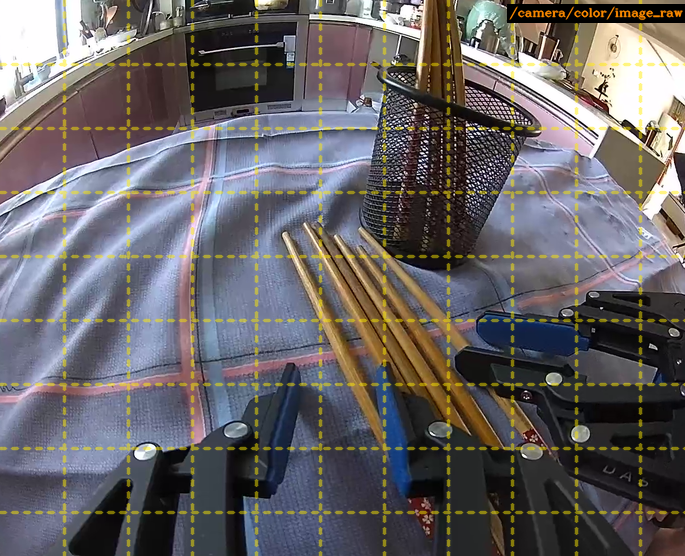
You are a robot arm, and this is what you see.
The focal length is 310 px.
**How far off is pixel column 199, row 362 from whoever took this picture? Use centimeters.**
about 12.3 cm

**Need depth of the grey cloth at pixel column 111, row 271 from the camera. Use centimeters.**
about 14.4 cm

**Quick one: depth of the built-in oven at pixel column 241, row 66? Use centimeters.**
about 171.1 cm

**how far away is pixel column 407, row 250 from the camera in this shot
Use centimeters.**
about 17.7 cm

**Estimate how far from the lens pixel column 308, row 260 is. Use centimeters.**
about 17.1 cm

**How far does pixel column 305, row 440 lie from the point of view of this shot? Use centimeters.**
about 11.1 cm

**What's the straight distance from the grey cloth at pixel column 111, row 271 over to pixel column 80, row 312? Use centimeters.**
about 3.1 cm

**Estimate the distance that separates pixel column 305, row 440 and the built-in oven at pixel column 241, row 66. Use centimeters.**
about 234.3 cm

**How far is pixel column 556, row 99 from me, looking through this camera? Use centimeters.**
about 55.9 cm

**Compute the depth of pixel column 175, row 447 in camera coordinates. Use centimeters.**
about 9.8 cm

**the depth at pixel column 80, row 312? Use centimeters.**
about 12.5 cm

